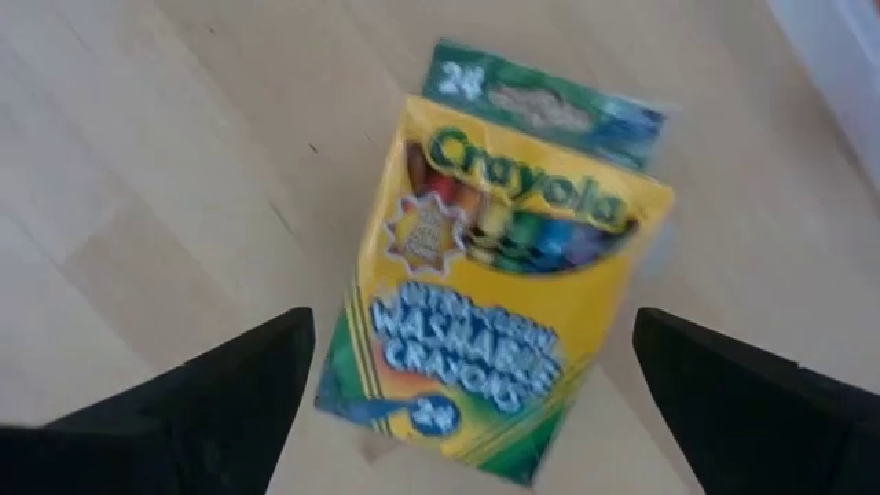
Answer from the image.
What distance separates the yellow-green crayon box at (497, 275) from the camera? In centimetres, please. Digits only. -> 12
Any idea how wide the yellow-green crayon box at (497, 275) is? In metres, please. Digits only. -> 0.07
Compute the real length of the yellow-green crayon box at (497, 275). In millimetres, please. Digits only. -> 112
